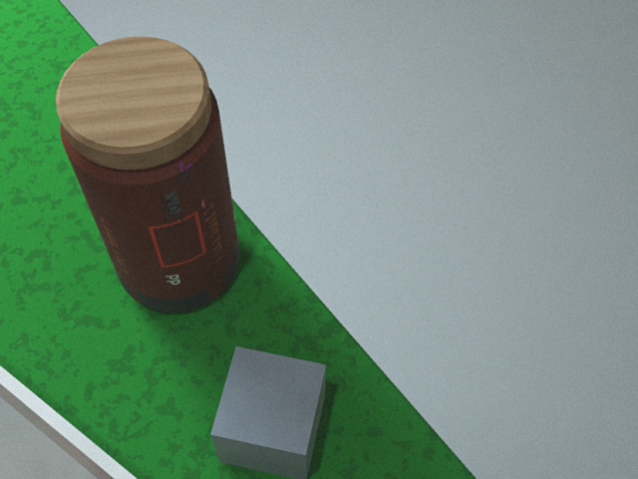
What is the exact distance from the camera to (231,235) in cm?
44.2

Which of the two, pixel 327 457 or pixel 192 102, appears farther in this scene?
pixel 327 457

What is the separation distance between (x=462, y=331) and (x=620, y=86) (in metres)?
0.554

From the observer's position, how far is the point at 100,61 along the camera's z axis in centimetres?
36.2

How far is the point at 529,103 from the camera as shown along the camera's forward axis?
1429 mm

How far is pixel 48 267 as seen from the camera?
1.576 feet

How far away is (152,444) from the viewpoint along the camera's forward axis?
43.0cm

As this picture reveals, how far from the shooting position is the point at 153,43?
368mm

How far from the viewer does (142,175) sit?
0.354 metres

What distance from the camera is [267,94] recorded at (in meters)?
1.435

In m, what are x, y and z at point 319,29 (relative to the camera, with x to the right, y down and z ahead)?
(0.001, -0.374, 1.511)

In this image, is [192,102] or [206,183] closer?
[192,102]

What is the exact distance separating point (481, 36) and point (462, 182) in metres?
0.319

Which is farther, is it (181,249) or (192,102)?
(181,249)

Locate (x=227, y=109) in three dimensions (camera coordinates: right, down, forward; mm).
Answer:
(-153, -218, 1418)

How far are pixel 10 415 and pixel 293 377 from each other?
0.151 meters

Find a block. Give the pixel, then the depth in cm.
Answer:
[269, 413], 39.2 cm

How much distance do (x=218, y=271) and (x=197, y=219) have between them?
5.9 centimetres
